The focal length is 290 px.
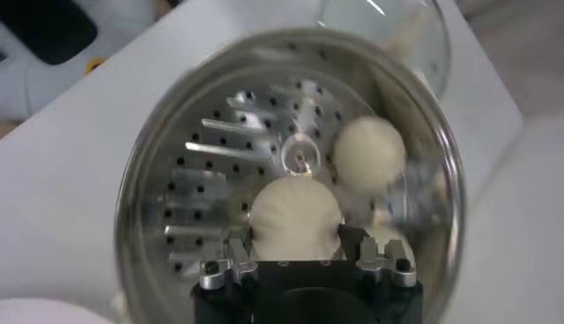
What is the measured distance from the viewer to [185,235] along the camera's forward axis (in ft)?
0.840

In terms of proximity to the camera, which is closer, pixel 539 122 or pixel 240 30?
pixel 240 30

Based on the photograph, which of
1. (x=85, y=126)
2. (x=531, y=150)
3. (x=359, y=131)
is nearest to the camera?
(x=359, y=131)

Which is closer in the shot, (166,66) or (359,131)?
(359,131)

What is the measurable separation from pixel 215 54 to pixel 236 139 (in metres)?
0.094

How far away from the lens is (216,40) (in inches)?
16.49

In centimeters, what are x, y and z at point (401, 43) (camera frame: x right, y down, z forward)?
(18.8, -19.9, 46.4)

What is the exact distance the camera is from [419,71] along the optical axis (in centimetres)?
54.4

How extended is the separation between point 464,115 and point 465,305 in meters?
0.356

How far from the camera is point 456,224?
0.278 metres

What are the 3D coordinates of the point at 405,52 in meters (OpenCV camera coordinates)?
(0.200, -0.189, 0.473)

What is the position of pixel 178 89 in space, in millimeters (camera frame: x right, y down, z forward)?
(-69, -51, 190)

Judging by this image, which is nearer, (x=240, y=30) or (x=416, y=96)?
(x=416, y=96)

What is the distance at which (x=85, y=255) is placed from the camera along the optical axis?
0.354 m

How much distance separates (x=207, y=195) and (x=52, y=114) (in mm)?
243

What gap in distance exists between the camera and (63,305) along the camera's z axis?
32.4 centimetres

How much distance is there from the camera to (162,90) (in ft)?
1.278

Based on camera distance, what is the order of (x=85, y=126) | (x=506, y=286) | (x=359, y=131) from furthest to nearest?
(x=506, y=286) > (x=85, y=126) > (x=359, y=131)

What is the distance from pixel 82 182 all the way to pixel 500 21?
1.476 meters

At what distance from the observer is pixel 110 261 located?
1.191 ft

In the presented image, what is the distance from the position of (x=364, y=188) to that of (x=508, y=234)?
0.363m

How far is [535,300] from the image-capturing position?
1.296ft

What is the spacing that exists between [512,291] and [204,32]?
58.6 centimetres
